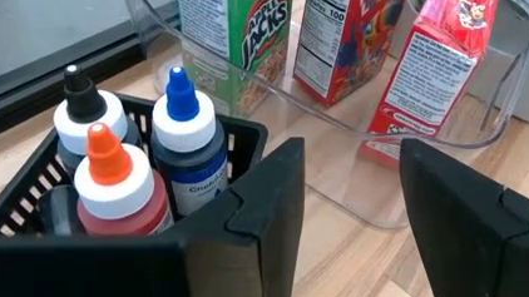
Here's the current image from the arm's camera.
Would the red cap at 109,159 go between two walls 0.028 meters apart?
Yes.

Range to the small red-capped bottle at 123,203?
Maybe 0.155 meters.

